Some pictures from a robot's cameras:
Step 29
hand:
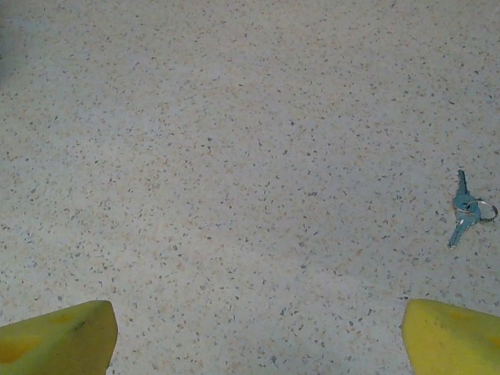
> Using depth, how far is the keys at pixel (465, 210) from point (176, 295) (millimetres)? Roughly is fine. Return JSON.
{"answer_mm": 230}
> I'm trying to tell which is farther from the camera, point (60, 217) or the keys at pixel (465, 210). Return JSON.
{"answer": "point (60, 217)"}
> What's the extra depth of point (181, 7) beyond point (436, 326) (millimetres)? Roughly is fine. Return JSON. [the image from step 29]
{"answer_mm": 326}
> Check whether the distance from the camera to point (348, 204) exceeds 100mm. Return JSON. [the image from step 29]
{"answer": true}
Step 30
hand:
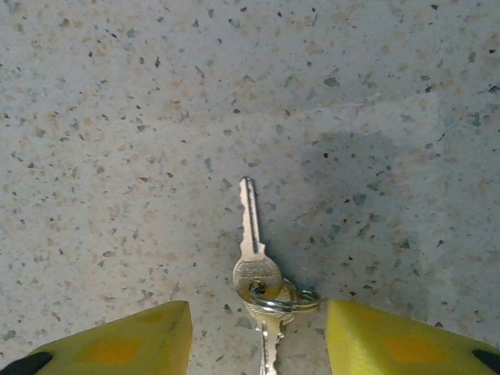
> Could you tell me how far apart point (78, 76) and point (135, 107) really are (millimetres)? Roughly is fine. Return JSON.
{"answer_mm": 26}
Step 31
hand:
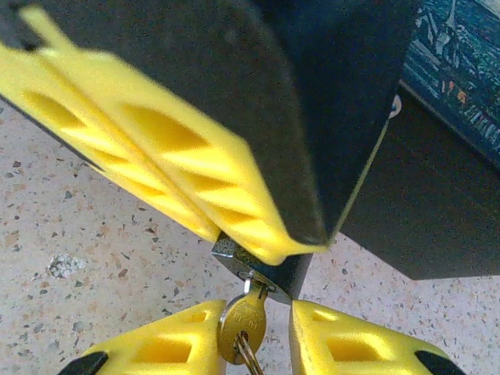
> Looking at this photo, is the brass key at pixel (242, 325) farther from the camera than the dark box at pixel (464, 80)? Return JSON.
{"answer": false}
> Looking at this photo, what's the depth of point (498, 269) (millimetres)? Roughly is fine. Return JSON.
{"answer_mm": 136}
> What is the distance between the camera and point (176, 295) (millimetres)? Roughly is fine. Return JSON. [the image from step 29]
{"answer_mm": 250}
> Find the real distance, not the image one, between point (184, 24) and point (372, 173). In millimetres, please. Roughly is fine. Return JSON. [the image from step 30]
{"answer_mm": 75}
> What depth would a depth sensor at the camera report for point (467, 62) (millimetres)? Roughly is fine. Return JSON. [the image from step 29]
{"answer_mm": 317}
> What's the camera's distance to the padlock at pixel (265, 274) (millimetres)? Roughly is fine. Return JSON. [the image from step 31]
{"answer_mm": 81}
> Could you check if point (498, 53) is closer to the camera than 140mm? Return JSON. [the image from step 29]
{"answer": false}
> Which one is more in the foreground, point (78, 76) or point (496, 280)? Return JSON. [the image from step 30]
{"answer": "point (496, 280)"}
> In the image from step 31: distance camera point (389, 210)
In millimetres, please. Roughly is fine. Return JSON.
{"answer_mm": 137}
